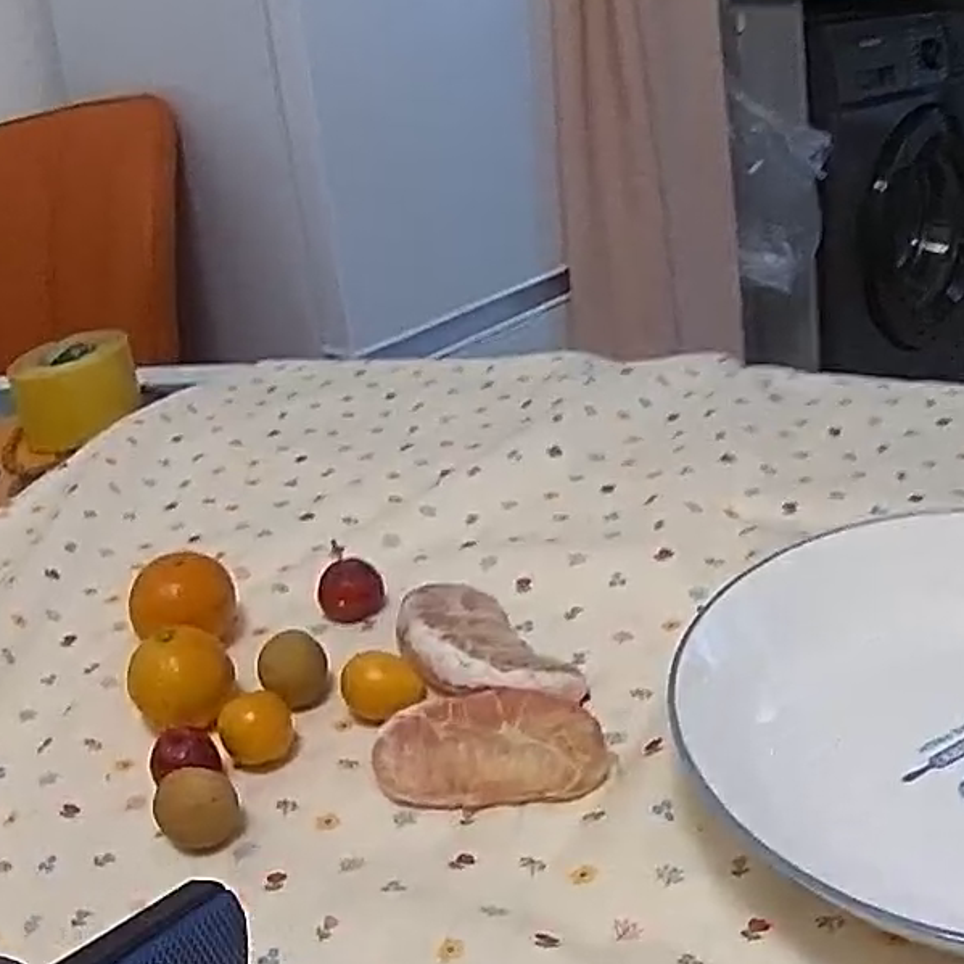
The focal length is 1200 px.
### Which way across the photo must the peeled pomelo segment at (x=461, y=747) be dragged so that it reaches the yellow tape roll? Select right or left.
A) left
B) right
A

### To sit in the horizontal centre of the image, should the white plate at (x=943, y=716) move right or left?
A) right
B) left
B

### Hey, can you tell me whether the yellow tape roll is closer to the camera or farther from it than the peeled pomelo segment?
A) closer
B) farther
B

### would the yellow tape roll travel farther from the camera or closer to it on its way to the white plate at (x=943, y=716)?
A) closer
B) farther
A

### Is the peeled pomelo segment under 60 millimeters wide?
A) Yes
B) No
A

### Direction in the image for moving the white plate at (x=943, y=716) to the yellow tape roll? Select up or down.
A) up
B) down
A

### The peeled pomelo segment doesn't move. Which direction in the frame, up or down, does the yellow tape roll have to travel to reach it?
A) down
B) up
A

